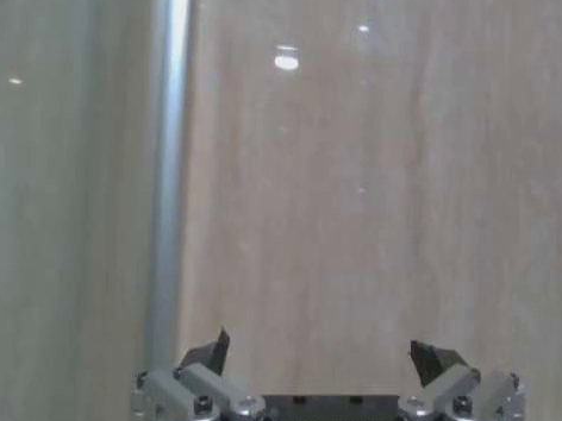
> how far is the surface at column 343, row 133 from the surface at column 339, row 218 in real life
I'd say 9.7 cm.
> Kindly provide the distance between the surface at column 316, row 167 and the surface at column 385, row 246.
~14.0 cm
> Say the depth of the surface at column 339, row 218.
It's about 59.0 cm away.
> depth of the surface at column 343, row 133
59.1 cm, roughly.
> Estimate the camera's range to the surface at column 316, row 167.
Its depth is about 59.1 cm.
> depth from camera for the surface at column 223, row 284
Approximately 58.6 cm.
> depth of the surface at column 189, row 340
That's 58.4 cm.
